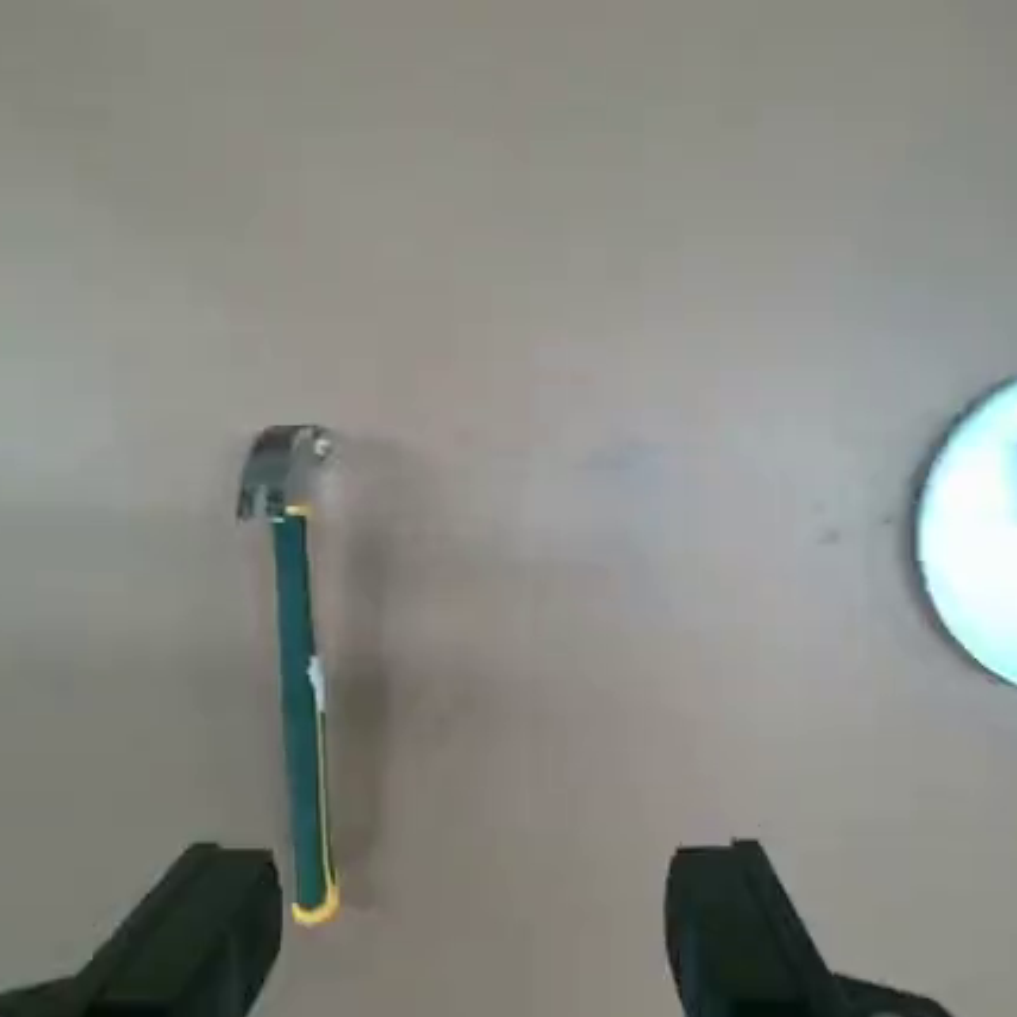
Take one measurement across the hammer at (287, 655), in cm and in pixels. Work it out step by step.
True span ≈ 24.0 cm
Opposite edges: (284, 426), (290, 835)
Apparent span = √((290 − 284)² + (835 − 426)²) = 409 px
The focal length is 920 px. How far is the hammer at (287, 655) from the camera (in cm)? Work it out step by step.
Depth = focal length × true span ÷ apparent span = 920 × 24.0 ÷ 409 = 54.0 cm
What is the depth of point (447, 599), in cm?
53.2
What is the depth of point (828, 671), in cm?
52.9
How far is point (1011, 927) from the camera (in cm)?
53.6
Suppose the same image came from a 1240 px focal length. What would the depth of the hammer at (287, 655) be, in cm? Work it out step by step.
Depth = focal length × true span ÷ apparent span = 1240 × 24.0 ÷ 409 = 72.8 cm
